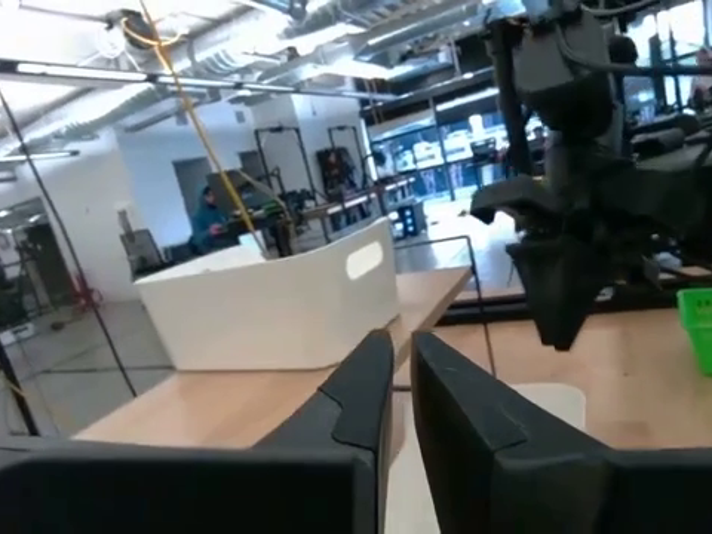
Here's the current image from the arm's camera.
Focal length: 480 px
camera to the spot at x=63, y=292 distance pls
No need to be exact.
The range from the camera to the spot at x=63, y=292 is 4.7 m.
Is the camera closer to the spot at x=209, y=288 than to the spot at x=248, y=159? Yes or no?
Yes
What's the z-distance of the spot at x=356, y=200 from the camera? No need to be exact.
Along the camera's viewing axis, the spot at x=356, y=200 is 4.4 m out.
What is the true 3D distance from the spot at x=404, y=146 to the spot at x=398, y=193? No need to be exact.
Going straight from the spot at x=404, y=146 to the spot at x=398, y=193 covers 0.4 m.
